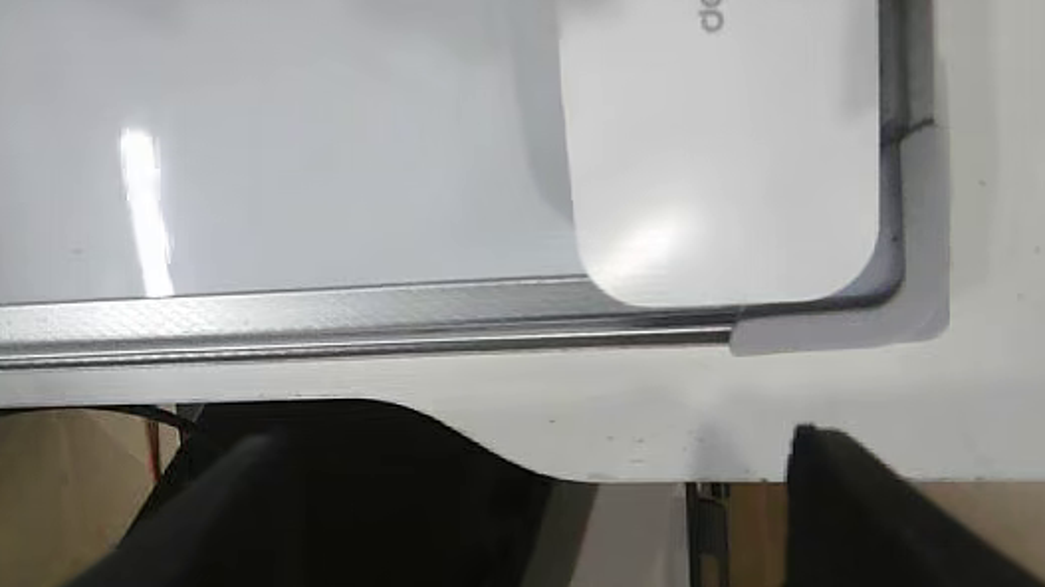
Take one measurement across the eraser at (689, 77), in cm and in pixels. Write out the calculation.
Actual size: about 6.0 cm
Opposite edges: (560, 79), (879, 76)
Size in the image = sqrt((879 - 560)^2 + (79 - 76)^2) = 319 px
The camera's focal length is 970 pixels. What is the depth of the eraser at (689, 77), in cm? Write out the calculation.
Distance from the camera = focal length * actual size / size in the image = 970 * 6.0 / 319 = 18.2 cm
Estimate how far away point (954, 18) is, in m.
0.21
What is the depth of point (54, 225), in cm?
25.6
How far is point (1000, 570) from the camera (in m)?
0.09
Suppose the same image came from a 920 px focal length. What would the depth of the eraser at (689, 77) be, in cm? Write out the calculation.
Distance from the camera = focal length * actual size / size in the image = 920 * 6.0 / 319 = 17.3 cm
